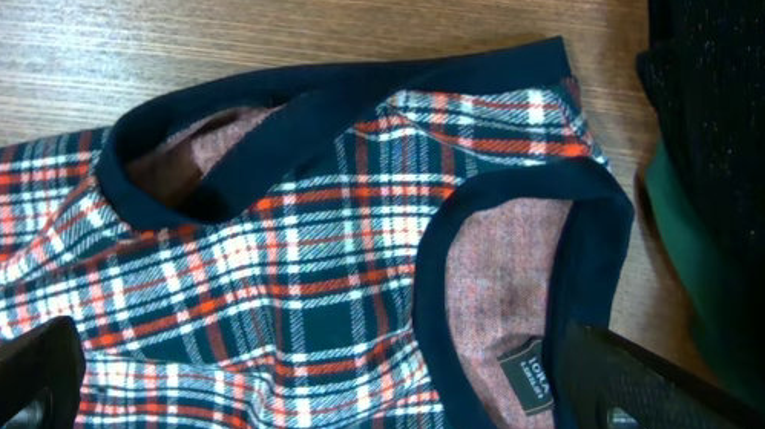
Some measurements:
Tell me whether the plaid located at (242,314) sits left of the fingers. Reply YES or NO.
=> YES
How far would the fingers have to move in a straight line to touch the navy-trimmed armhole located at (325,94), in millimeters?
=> approx. 128 mm
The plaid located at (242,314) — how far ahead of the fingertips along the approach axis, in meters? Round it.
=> approx. 0.10 m
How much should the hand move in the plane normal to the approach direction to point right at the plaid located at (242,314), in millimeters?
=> left 41 mm and down 86 mm
